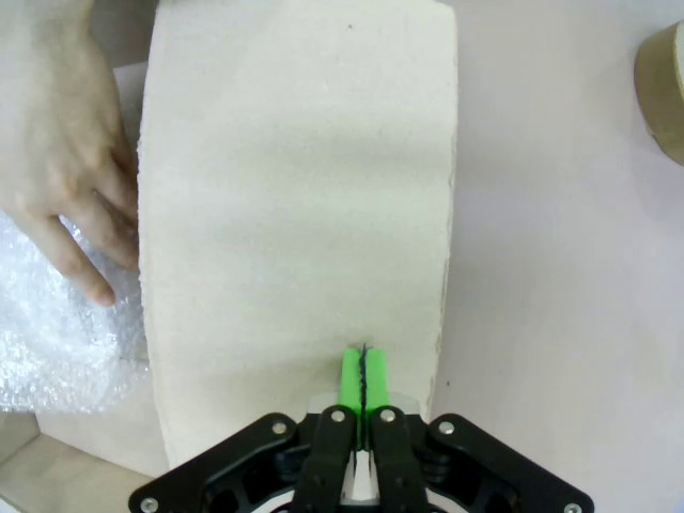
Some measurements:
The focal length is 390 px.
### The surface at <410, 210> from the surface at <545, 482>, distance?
0.096 m

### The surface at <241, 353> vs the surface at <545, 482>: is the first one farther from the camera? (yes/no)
yes

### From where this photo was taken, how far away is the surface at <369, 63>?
0.123 m

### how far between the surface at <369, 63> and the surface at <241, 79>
0.047 m

